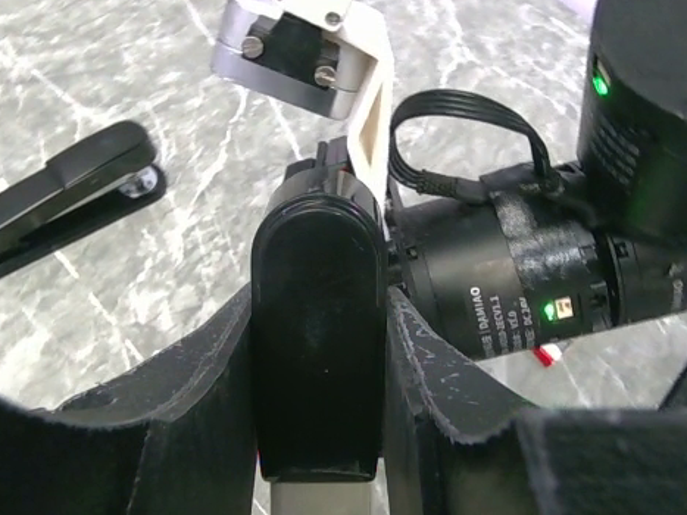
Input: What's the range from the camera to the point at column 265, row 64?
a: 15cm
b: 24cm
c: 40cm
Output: a
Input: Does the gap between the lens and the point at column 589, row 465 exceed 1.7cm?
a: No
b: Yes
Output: b
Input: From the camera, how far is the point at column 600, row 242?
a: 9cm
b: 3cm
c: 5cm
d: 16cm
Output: d
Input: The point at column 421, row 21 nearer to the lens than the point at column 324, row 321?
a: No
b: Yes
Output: a
